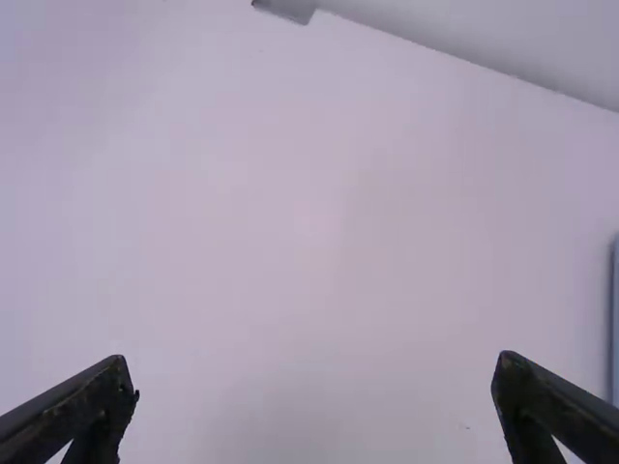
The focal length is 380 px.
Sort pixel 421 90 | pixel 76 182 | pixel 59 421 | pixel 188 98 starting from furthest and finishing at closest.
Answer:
1. pixel 421 90
2. pixel 188 98
3. pixel 76 182
4. pixel 59 421

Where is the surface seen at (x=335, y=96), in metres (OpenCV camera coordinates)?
(0.023, -0.131, 0.355)

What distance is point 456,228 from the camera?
309 mm

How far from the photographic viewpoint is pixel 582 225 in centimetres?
32.4

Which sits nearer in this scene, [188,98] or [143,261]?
[143,261]

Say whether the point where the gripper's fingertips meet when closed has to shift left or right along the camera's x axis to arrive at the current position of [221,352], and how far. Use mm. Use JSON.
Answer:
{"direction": "left", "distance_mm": 60}

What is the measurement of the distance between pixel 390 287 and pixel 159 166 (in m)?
0.20

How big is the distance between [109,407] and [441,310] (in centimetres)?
24.1

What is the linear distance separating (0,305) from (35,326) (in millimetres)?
28

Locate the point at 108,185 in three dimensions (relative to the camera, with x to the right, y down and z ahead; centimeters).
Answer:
(-15.7, -4.0, 29.3)

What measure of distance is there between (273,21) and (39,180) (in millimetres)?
266

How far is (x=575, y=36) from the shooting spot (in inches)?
14.29

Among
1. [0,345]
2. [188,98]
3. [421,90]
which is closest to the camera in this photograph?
[0,345]

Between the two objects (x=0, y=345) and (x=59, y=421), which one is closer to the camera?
(x=59, y=421)

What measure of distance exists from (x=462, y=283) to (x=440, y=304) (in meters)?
0.03

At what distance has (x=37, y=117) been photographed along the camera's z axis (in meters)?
0.31

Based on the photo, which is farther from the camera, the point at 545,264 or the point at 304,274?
the point at 545,264

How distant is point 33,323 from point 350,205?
0.24m

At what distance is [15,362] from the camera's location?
0.23m

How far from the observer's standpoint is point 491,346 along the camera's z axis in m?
0.27

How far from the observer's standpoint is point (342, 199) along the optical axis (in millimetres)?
309

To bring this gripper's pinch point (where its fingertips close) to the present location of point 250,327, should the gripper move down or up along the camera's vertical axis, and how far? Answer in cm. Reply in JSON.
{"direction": "down", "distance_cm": 2.7}

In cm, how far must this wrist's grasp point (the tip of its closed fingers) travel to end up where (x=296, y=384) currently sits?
16.5

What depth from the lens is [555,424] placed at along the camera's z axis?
0.07m

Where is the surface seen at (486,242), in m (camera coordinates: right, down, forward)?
(0.143, 0.005, 0.307)

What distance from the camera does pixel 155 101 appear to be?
0.33 metres

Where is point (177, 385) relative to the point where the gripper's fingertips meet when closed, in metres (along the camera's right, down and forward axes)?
(-0.086, 0.060, 0.145)
